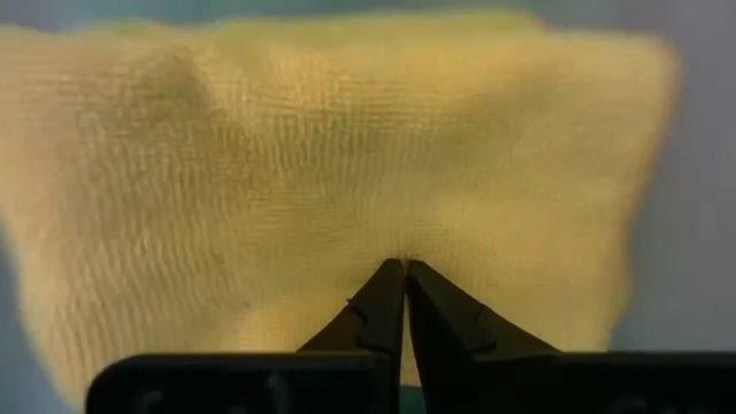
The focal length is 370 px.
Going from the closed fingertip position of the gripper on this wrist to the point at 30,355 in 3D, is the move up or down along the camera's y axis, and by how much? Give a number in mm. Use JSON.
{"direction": "down", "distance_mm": 26}

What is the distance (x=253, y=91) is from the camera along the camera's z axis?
0.095 metres

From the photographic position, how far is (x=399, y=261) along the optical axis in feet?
0.343

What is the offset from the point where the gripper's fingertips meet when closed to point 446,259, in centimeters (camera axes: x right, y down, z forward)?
(1.3, -0.4, 0.4)

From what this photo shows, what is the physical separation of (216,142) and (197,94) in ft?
0.041

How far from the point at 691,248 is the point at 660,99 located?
58 millimetres

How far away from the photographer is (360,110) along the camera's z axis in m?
0.100

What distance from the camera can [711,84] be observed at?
124mm

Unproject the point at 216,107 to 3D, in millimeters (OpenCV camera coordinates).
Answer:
(-40, -27, 96)

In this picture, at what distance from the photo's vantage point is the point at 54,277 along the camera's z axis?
9.9 cm

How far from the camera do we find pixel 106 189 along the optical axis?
0.097 meters

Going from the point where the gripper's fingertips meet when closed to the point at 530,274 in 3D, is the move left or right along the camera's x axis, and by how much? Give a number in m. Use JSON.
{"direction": "right", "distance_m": 0.041}

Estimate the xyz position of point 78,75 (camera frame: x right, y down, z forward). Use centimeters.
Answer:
(-7.2, -3.3, 9.0)

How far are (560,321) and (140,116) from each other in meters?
0.139

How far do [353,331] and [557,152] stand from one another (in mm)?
85

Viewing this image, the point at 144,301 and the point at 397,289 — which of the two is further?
the point at 144,301

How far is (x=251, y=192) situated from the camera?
0.105 meters

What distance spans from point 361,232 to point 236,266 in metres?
0.038

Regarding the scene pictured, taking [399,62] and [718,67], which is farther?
[718,67]

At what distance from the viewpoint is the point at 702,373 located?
3.5 cm

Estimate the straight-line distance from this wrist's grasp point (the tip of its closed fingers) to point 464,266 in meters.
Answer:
0.019

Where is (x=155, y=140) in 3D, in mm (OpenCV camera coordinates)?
(-57, -18, 97)

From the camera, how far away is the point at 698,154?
12.7 cm

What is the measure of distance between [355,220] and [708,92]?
0.127 m
